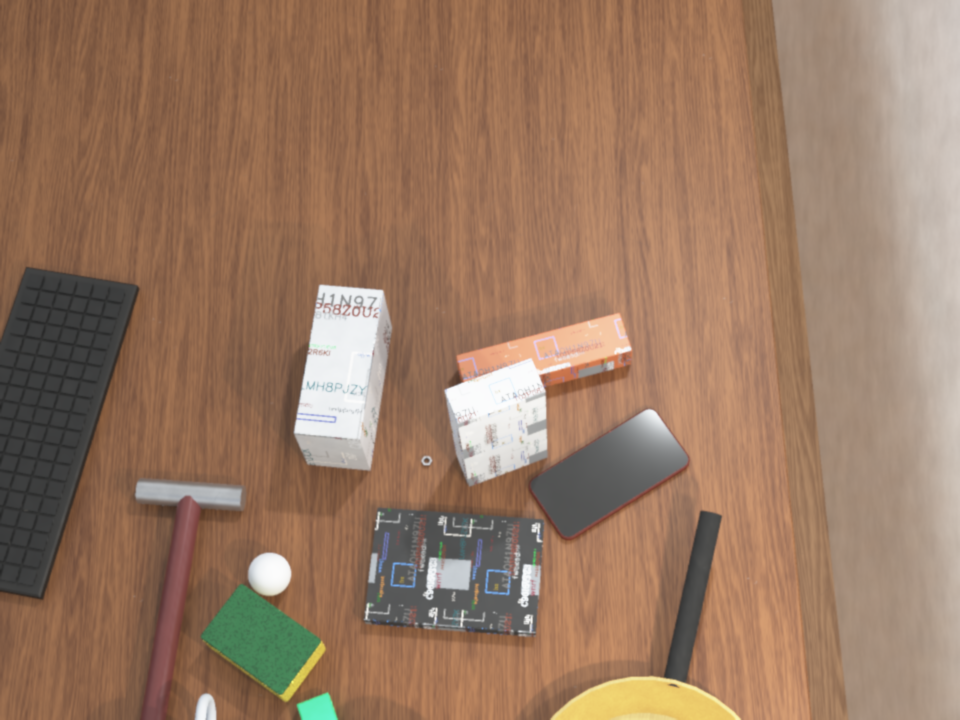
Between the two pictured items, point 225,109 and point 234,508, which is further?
point 225,109

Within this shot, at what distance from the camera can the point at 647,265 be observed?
1.759 m

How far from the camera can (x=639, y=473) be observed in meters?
1.657

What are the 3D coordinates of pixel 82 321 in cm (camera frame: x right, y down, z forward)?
(-43.4, -4.2, 175.1)

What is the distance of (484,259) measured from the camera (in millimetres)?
1772

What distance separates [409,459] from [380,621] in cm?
17.9

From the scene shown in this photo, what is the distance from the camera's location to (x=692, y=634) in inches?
60.86

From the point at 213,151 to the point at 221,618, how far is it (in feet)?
1.838

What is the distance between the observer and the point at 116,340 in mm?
1740

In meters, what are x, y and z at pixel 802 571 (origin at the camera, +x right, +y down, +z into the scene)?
(0.493, 0.324, 2.454)

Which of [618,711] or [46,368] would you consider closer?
[618,711]

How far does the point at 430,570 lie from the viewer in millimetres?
1618

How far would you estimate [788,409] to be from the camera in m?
2.558

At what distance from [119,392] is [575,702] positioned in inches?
23.46

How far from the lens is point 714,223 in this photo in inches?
69.90

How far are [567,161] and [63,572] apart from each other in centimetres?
70.9

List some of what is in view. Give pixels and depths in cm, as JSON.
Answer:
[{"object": "box", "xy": [557, 352], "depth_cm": 168.2}, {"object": "hammer", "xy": [177, 573], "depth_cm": 162.2}]
